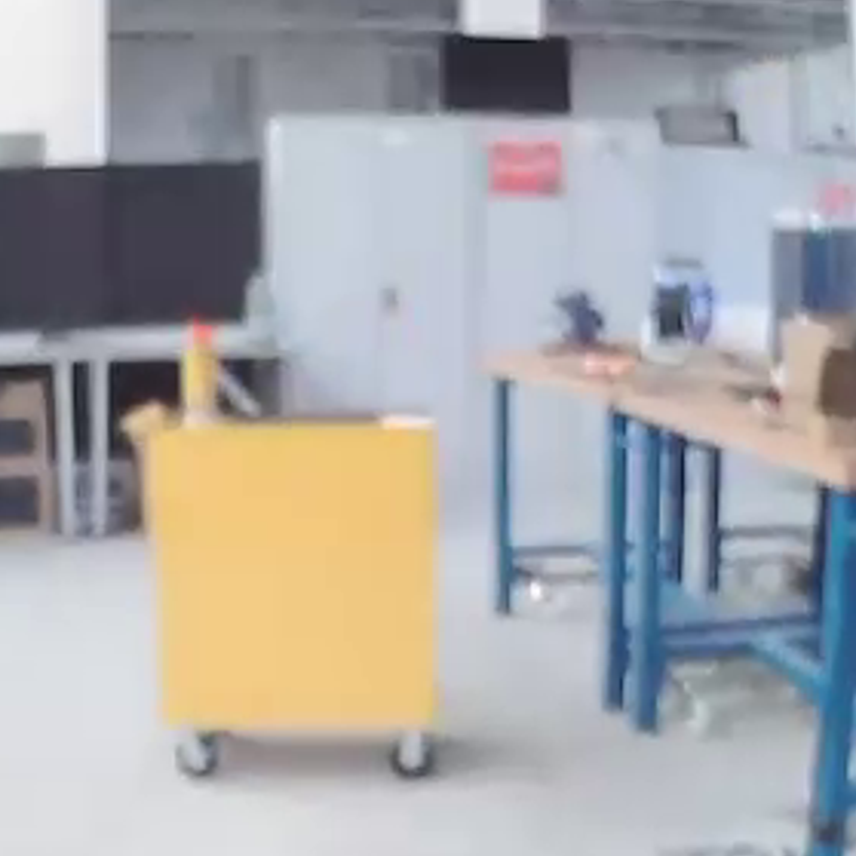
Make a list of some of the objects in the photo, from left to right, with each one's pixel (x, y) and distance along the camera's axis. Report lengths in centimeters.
black partition panel: [185, 240], 831.6 cm
yellow tool cart: [296, 559], 435.4 cm
grey metal cabinet: [397, 259], 807.4 cm
red sign: [516, 167], 801.7 cm

